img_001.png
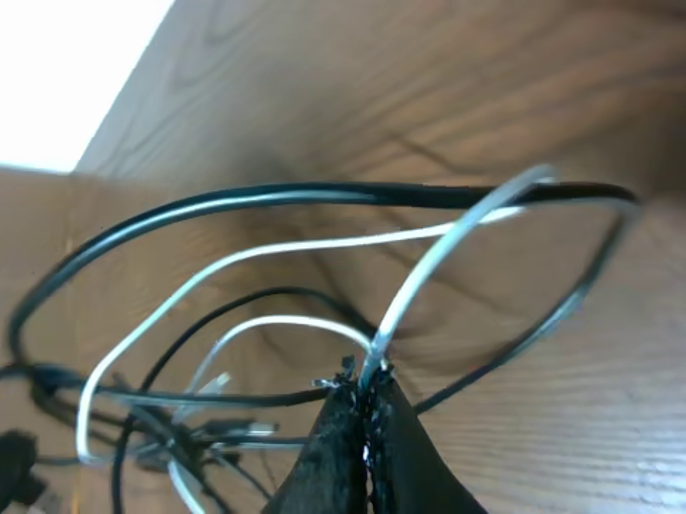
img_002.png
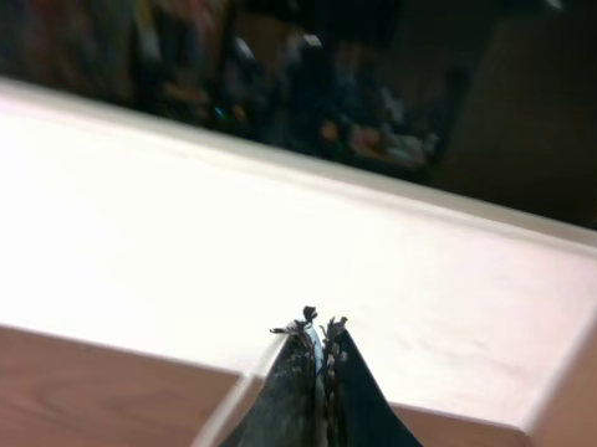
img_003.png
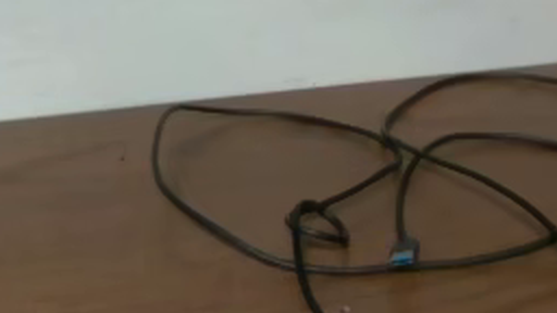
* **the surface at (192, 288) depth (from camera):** 38.3cm
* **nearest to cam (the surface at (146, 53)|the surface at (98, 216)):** The surface at (98, 216)
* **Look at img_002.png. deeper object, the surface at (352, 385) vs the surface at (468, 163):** The surface at (468, 163)
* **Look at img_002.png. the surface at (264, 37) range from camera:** 54.2cm
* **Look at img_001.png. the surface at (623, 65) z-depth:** 17.3cm
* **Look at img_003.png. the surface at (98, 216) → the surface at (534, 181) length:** 28.5cm
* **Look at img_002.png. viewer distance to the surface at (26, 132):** 52.8cm
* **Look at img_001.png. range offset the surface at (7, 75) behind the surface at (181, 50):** 10.8cm
